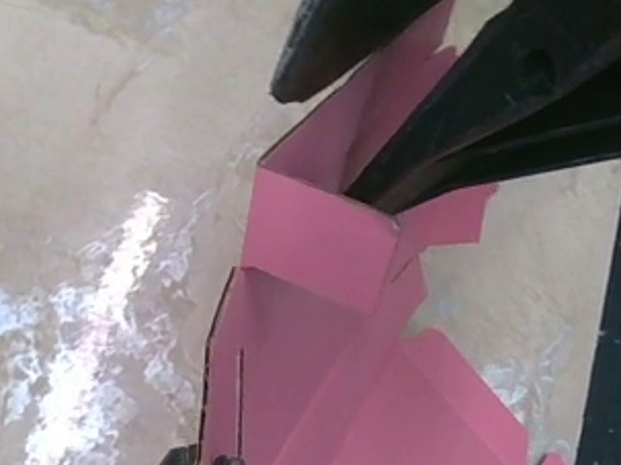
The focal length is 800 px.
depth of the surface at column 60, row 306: 0.31 metres.
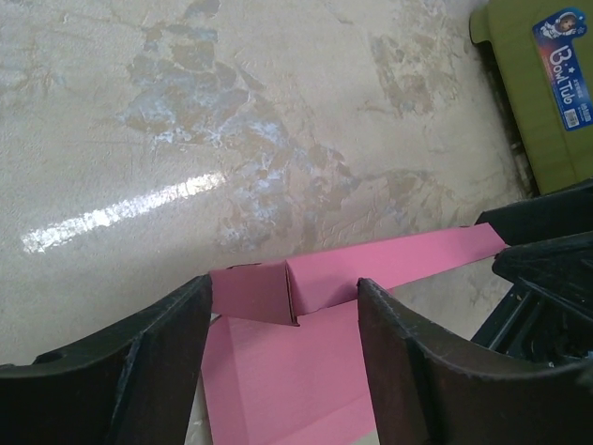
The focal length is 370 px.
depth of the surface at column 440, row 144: 0.37 metres.
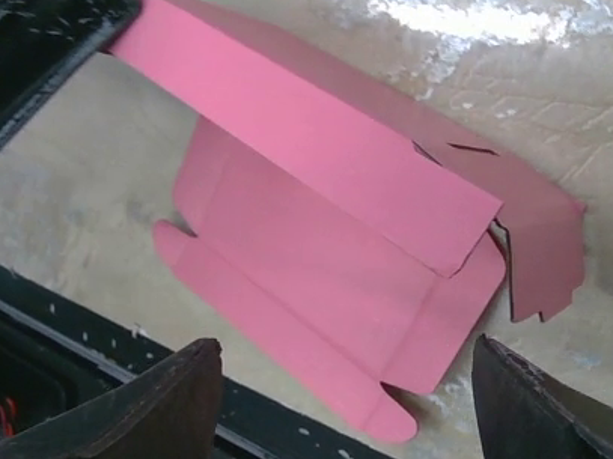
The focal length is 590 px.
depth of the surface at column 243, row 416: 0.30 metres.
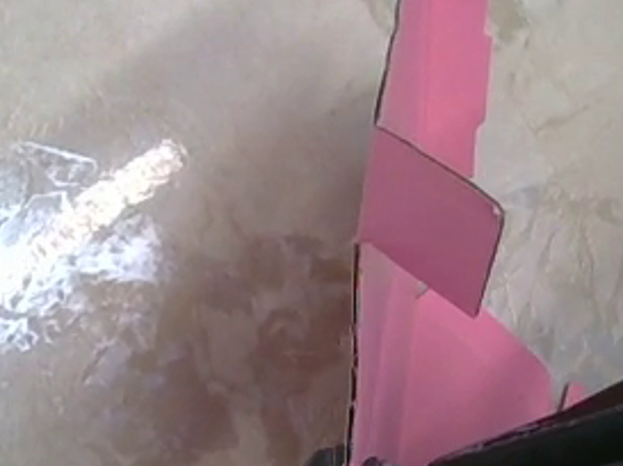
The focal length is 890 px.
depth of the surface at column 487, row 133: 0.36 metres.
